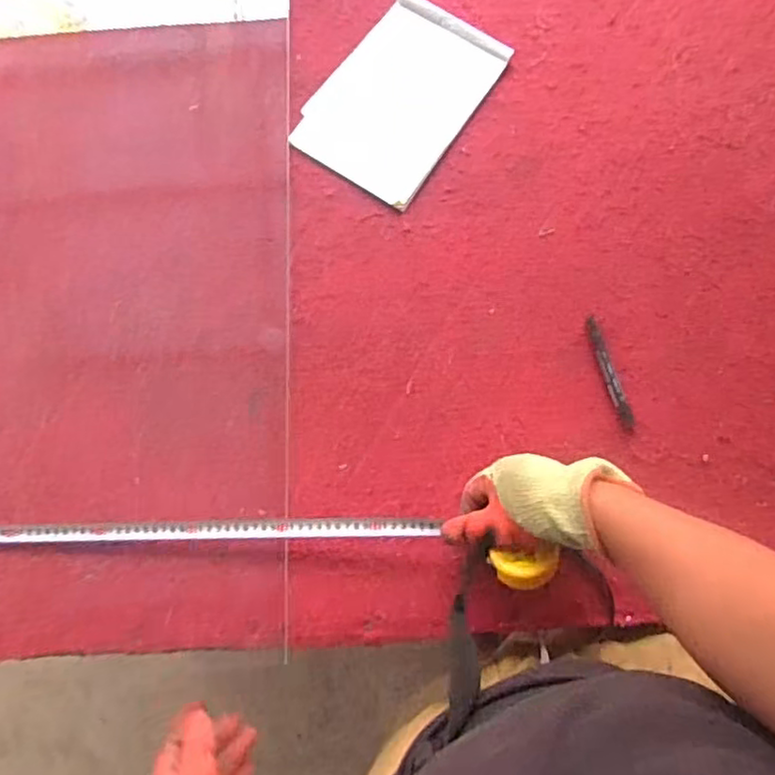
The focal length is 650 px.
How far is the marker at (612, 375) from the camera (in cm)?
73.5
